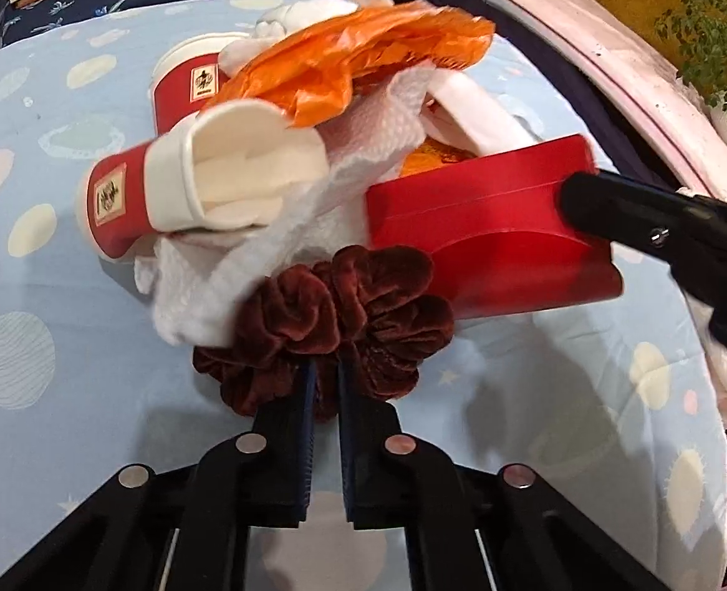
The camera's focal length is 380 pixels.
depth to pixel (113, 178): 3.7 inches
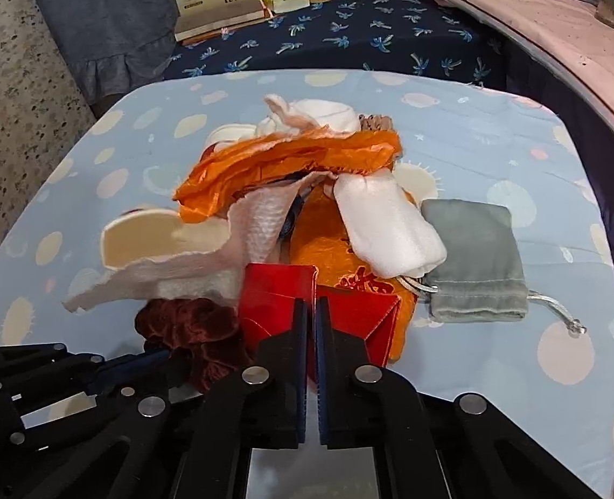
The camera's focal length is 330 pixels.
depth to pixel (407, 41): 20.3 inches
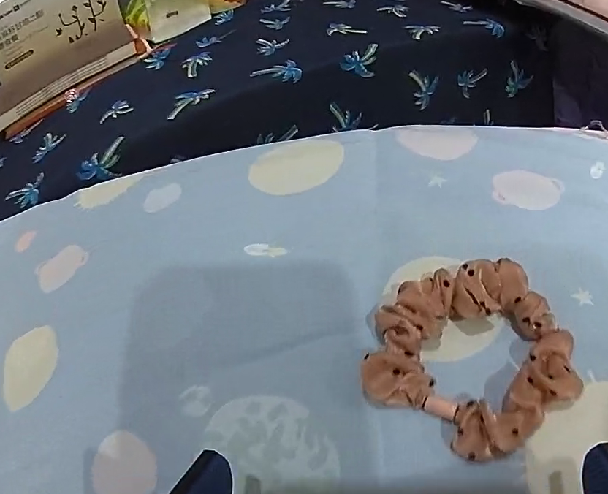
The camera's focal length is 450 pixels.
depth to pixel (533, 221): 7.6 inches
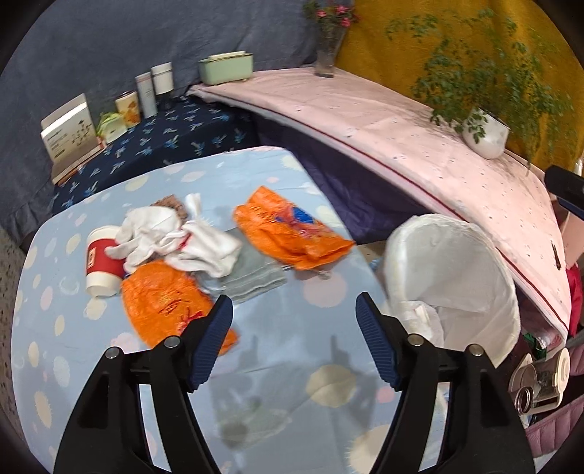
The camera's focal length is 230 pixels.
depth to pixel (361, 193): 24.8 inches
